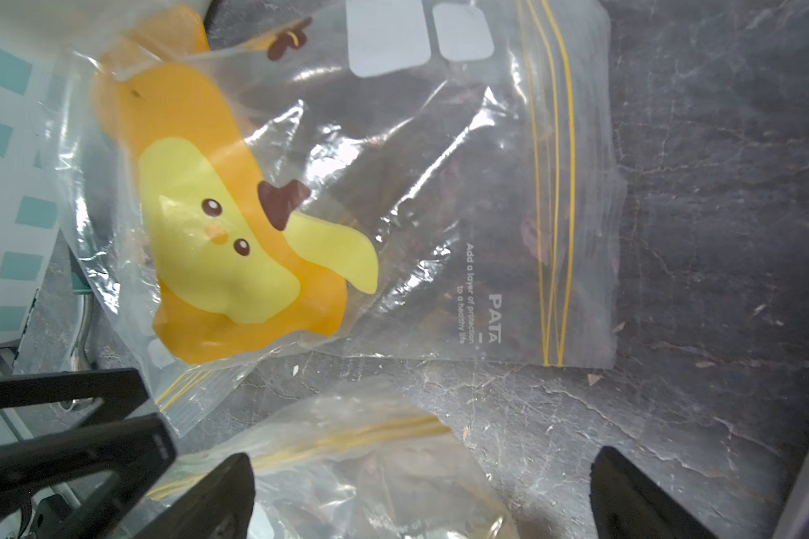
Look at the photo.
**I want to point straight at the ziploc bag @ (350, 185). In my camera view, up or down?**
Up.

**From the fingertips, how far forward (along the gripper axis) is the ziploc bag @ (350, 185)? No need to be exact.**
0.08 m.

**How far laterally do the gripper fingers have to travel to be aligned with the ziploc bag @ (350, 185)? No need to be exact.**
Left by 0.03 m.

